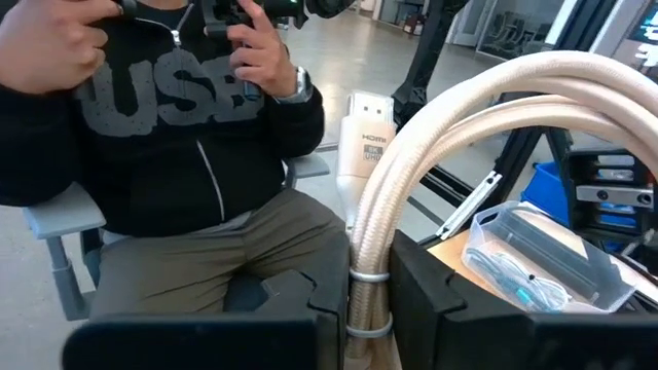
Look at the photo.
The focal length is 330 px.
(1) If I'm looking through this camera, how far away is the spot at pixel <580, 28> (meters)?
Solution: I'd say 0.434 m.
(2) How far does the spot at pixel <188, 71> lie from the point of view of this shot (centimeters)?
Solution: Estimated at 51.1 cm.
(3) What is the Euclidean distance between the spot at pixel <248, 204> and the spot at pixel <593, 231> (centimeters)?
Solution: I'd say 55.0 cm.
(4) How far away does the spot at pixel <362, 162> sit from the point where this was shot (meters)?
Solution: It's roughly 0.112 m from the lens.
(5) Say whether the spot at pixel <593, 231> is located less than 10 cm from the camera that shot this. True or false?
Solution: false
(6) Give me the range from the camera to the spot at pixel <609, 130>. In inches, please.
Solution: I'd estimate 4.0 in.
